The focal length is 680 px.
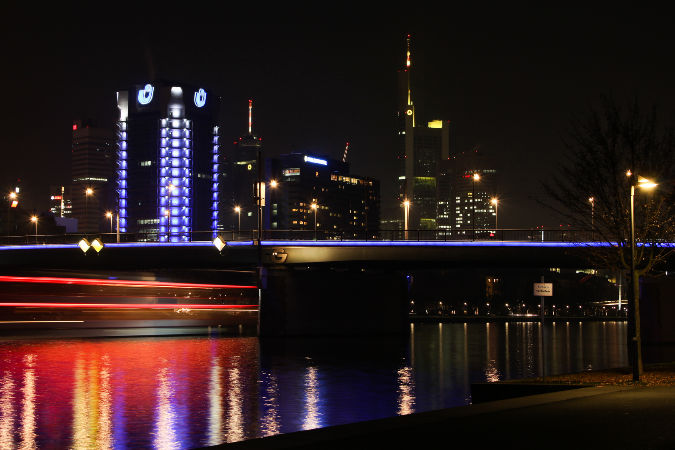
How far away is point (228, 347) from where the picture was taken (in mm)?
51000

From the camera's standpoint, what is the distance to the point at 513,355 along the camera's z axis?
4809 cm

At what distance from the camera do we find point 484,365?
40.3 m

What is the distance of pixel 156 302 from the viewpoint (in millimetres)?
55344

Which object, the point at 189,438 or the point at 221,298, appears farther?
the point at 221,298

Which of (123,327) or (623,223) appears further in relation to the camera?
(123,327)

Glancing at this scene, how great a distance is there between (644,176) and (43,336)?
41.5 meters

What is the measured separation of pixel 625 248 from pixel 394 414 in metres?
15.5

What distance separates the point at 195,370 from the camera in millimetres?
34094

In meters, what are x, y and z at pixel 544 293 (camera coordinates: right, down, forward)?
(7.29, 2.43, 23.84)

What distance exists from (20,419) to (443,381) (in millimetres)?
18822

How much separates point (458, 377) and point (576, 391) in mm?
12931

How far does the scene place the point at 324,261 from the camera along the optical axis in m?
63.7

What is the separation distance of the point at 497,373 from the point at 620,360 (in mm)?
13115

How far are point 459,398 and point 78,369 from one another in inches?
752

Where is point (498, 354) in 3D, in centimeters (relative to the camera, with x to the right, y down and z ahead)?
(1181, 946, 4947)

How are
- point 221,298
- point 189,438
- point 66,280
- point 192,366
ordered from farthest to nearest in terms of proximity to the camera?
1. point 221,298
2. point 66,280
3. point 192,366
4. point 189,438

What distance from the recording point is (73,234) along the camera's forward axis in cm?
6931

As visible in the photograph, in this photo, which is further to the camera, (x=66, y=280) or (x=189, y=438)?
(x=66, y=280)

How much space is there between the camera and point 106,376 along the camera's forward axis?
30672mm

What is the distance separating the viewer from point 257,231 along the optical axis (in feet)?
206

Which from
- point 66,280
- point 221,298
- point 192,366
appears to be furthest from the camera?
point 221,298

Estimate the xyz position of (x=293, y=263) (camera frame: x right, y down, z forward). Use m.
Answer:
(-4.16, 3.69, 64.69)
